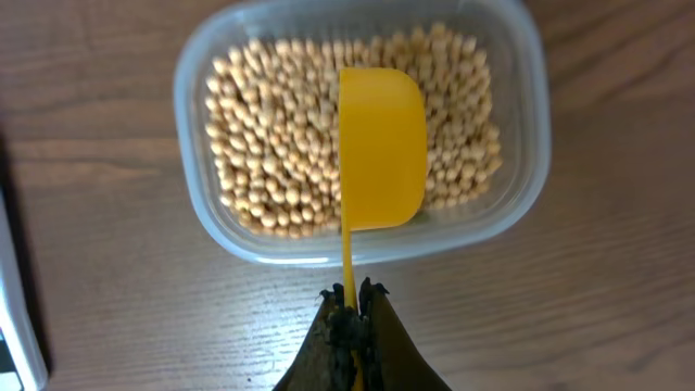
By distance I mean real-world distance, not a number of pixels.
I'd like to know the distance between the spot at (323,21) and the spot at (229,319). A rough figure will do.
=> That's roughly 193 mm.
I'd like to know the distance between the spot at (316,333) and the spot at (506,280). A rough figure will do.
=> That's roughly 192 mm.
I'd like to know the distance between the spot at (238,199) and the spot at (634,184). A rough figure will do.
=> That's roughly 242 mm.
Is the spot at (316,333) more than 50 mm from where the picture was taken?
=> Yes.
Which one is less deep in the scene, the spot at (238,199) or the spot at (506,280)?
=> The spot at (238,199), it seems.
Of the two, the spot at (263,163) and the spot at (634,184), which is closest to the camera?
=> The spot at (263,163) is closer.
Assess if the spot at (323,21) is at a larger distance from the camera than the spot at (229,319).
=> No.
